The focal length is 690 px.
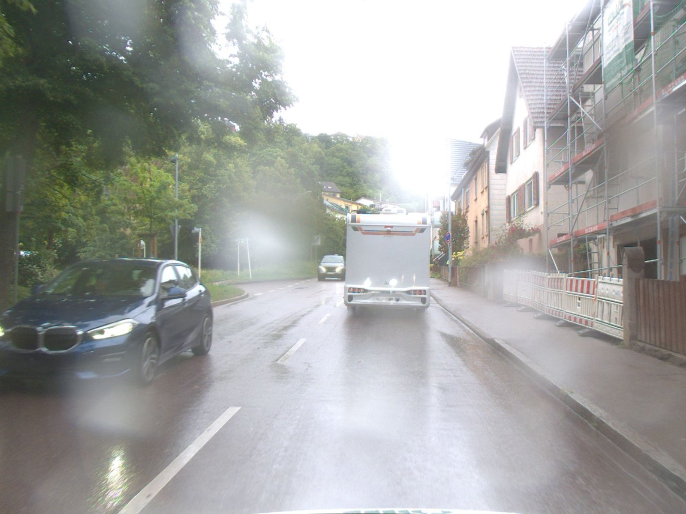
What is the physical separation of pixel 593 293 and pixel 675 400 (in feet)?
22.0

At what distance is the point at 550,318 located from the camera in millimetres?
16779

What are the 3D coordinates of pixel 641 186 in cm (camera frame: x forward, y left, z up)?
(1716, -748, 169)

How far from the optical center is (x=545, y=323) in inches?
612

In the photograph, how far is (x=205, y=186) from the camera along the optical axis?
59427 mm

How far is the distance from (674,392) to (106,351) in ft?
20.6

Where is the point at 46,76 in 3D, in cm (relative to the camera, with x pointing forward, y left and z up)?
(1351, 573, 333)

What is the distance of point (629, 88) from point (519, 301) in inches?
271

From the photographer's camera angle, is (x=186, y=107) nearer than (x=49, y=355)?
No

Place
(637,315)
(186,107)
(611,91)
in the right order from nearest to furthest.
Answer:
(637,315)
(186,107)
(611,91)

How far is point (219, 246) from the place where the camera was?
197 ft

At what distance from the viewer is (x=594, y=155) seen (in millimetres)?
18596

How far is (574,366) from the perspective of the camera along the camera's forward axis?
8.97 m

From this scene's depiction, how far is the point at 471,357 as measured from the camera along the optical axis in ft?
35.4

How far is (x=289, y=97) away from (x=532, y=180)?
16.7 meters

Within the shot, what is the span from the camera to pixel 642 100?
55.9 ft

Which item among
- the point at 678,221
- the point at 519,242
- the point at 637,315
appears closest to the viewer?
the point at 637,315

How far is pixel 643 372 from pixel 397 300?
362 inches

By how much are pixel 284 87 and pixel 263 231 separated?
120 feet

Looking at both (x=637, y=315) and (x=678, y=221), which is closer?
(x=637, y=315)

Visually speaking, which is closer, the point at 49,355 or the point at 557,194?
the point at 49,355

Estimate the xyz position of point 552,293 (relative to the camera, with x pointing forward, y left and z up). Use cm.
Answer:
(1693, -517, -85)

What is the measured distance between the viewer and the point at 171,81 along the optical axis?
13059 millimetres
